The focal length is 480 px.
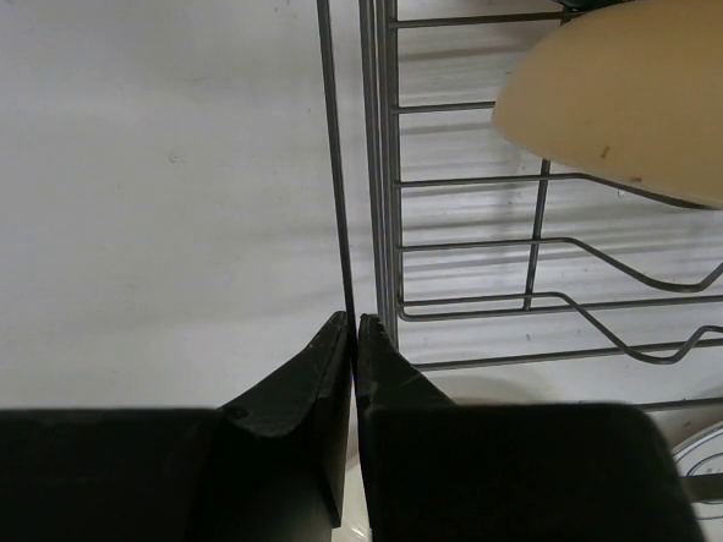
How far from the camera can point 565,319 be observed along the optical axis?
0.890ft

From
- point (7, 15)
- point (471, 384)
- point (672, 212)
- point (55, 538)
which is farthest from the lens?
point (471, 384)

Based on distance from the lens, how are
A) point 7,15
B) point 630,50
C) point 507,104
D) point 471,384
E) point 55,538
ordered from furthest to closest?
point 471,384 → point 7,15 → point 507,104 → point 630,50 → point 55,538

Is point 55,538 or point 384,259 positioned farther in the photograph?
point 384,259

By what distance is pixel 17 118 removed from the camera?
0.202 meters

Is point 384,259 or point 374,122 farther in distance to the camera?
point 384,259

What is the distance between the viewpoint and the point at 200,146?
0.693 ft

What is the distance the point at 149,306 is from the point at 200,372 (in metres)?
0.052

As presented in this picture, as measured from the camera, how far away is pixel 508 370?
0.952 ft

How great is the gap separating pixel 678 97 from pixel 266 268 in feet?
0.671

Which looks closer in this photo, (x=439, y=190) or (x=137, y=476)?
(x=137, y=476)

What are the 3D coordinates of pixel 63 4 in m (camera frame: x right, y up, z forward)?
(-0.112, 0.100, 0.181)

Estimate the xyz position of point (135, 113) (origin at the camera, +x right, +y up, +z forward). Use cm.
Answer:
(-9.6, 6.7, 20.3)

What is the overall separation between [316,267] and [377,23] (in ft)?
0.384

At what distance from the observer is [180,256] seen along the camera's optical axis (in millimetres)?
241

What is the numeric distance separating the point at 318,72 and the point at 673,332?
0.818 ft

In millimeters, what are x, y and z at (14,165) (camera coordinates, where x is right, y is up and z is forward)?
(-154, 47, 213)

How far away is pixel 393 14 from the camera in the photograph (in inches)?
7.13

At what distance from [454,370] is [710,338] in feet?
0.510

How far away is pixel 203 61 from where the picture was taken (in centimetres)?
19.3

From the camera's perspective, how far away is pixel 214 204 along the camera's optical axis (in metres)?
0.227

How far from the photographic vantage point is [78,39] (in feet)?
0.614

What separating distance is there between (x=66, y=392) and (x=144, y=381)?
4.8 cm
